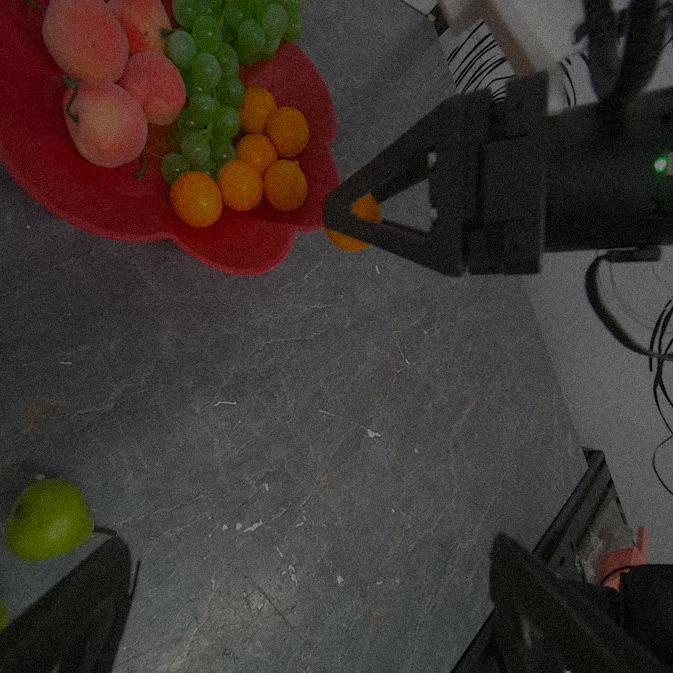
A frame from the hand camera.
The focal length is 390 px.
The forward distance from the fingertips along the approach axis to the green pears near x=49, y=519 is 0.049 m.
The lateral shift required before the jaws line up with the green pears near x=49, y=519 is 0.109 m left.
